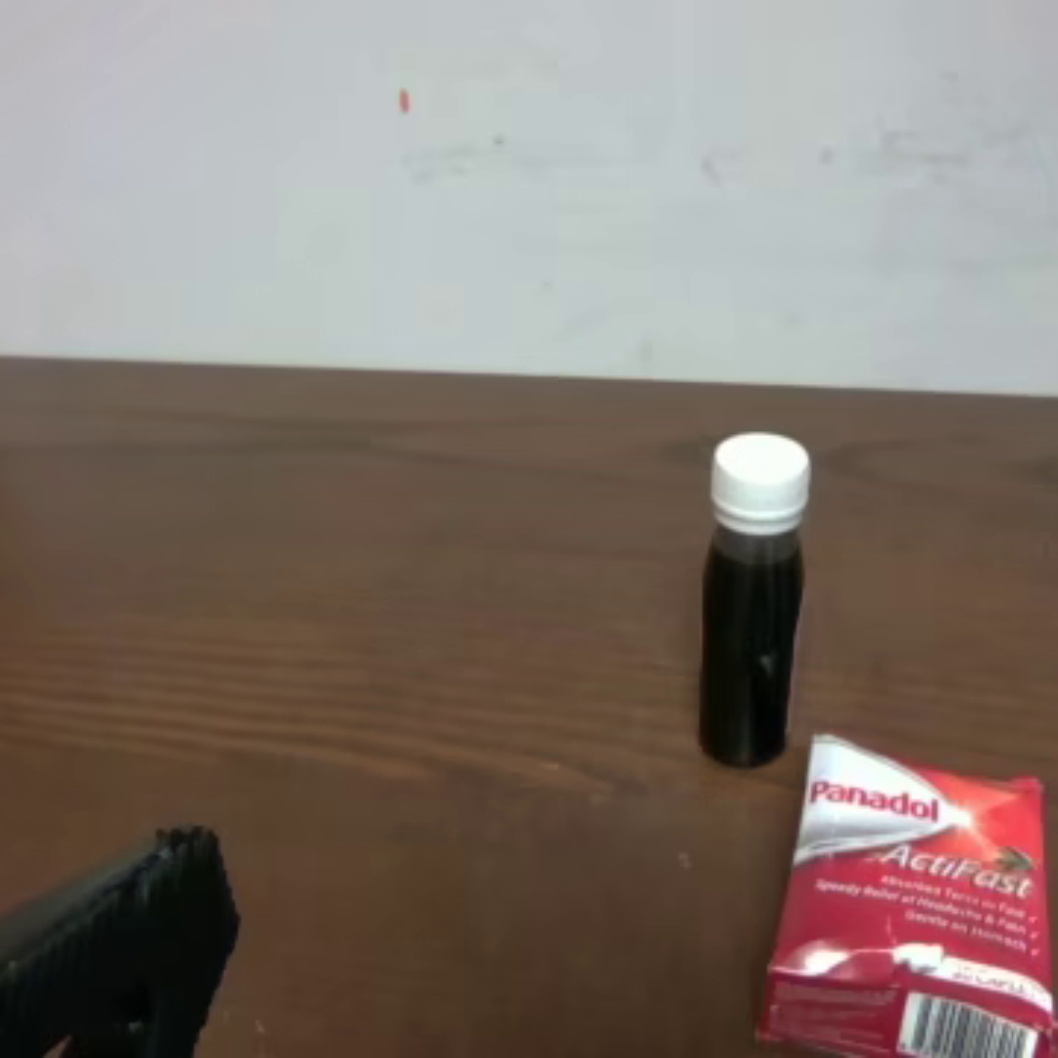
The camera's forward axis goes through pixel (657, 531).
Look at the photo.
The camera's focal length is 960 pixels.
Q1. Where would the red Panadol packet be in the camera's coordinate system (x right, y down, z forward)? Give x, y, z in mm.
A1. (61, 106, 232)

